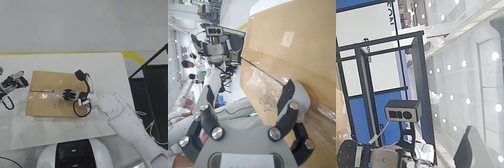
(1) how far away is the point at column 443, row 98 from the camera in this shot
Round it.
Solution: 6.7 meters.
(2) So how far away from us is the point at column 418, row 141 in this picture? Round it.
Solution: 0.4 meters.
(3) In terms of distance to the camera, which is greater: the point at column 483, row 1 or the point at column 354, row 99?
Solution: The point at column 483, row 1.
